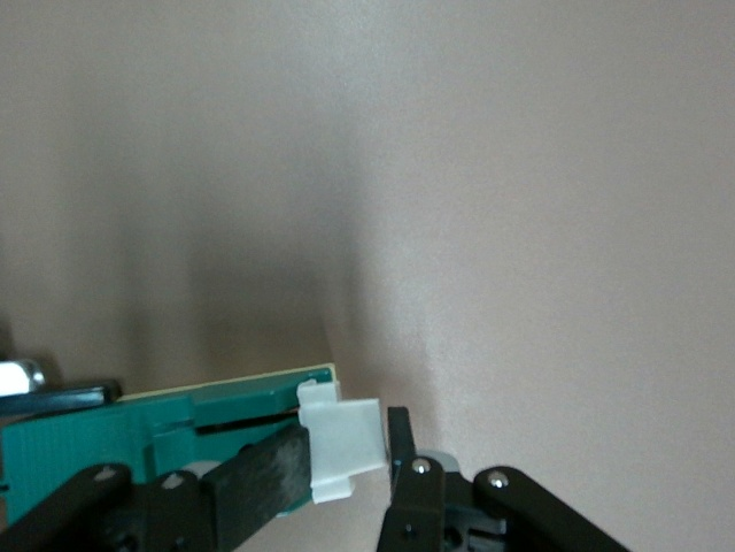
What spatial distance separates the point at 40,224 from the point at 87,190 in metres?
0.025

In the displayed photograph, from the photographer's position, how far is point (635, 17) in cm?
22.0

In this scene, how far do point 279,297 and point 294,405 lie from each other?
0.058 meters

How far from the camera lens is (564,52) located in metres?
0.216

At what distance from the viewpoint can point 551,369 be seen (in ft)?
0.664

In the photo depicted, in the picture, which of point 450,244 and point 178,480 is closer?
point 178,480

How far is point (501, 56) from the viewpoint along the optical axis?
0.213 metres

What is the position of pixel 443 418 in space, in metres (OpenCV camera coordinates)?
(0.033, 0.062, 0.198)

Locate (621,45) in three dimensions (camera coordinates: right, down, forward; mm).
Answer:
(125, -115, 218)

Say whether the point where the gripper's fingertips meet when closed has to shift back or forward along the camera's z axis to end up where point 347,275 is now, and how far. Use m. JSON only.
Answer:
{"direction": "forward", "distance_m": 0.036}

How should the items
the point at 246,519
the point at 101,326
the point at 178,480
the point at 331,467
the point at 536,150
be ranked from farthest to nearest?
the point at 536,150 → the point at 101,326 → the point at 331,467 → the point at 178,480 → the point at 246,519

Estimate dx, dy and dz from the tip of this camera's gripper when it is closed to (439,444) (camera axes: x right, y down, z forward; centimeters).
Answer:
(4.1, 1.4, 3.3)

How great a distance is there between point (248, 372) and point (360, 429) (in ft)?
0.218

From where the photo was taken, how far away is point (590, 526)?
0.093 meters

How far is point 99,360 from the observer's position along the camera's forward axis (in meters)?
0.189

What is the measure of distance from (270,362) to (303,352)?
15 millimetres

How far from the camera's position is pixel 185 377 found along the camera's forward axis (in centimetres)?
19.1

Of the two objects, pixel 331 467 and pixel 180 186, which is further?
pixel 180 186

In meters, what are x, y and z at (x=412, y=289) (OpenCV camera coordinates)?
(0.019, 0.005, 0.201)

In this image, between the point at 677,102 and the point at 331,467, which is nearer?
the point at 331,467

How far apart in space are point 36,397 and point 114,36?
0.525ft

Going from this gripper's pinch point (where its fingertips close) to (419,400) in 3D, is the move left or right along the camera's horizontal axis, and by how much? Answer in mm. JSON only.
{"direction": "right", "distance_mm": 33}

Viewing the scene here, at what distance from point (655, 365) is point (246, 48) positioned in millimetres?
241

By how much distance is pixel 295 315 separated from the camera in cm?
19.7

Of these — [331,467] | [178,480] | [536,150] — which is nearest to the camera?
[178,480]

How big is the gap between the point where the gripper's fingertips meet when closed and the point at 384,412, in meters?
0.036

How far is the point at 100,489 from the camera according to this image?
0.343 ft
